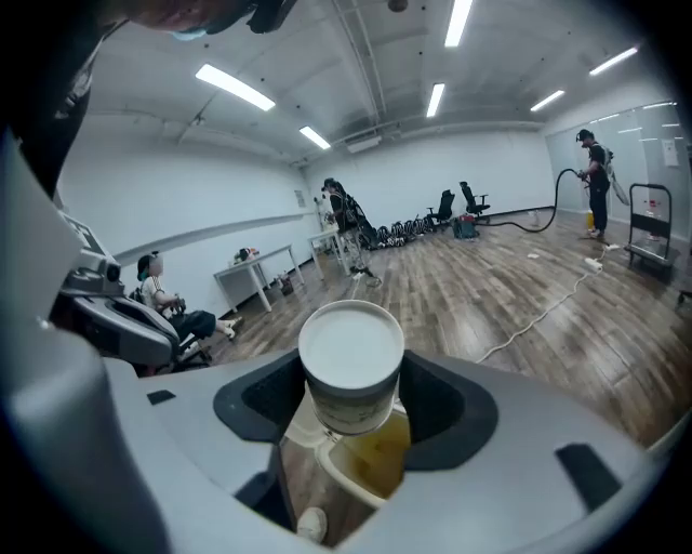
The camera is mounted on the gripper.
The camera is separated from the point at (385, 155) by 14.0 feet.
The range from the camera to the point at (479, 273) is 4.9 feet.
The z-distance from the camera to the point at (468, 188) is 11.1 feet.
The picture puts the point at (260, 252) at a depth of 10.7 feet.
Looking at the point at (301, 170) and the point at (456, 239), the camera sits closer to the point at (456, 239).
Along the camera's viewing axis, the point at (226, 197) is 8.1 feet out.
